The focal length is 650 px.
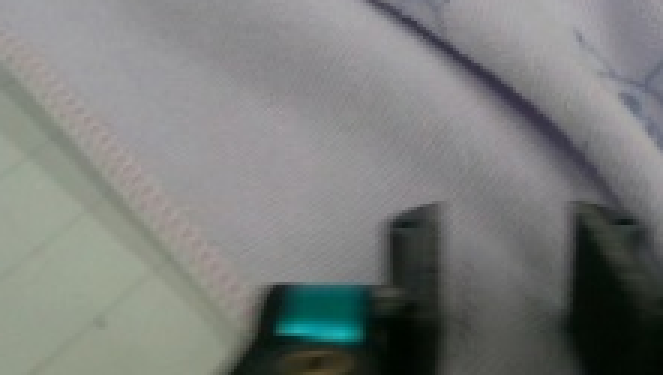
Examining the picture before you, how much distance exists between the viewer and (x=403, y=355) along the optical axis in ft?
0.239

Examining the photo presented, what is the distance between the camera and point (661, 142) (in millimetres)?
96

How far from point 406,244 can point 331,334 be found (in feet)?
0.057

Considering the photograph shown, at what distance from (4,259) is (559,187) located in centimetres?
9.9

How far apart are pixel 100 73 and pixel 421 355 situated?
0.085 metres

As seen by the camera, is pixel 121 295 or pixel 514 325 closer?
pixel 514 325

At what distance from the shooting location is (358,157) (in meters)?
0.105

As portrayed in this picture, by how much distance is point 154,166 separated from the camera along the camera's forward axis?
0.113 meters

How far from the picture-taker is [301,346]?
7.0 centimetres

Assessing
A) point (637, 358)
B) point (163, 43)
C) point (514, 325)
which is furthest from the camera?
point (163, 43)

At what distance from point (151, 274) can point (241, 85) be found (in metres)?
0.037

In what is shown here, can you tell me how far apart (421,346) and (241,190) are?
0.045m

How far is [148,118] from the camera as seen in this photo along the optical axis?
0.120 metres

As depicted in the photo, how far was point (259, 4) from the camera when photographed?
0.122 m

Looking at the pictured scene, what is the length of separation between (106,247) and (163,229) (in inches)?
0.87

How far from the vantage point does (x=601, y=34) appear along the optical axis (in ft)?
0.357

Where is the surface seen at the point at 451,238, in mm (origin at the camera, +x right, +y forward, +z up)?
(18, 96, -8)

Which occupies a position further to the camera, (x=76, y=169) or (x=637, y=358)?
(x=76, y=169)

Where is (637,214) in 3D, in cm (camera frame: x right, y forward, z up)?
(4.4, 8.8, -0.4)

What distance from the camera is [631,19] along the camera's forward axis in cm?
10.7

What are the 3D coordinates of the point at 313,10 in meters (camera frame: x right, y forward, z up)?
(-0.003, 0.119, 0.031)

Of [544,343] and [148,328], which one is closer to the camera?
[544,343]

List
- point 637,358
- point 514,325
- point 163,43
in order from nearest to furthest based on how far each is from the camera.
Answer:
point 637,358 < point 514,325 < point 163,43
